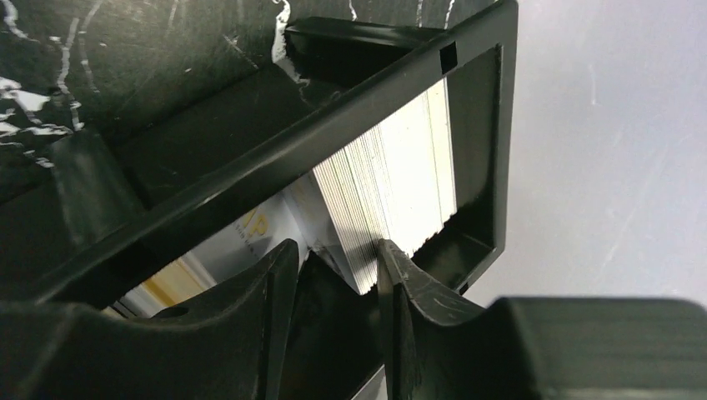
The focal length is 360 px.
<question>I want to know how far the black tray at <350, 125> is from the camera. Roughly is fine.</question>
<answer>9 cm.</answer>
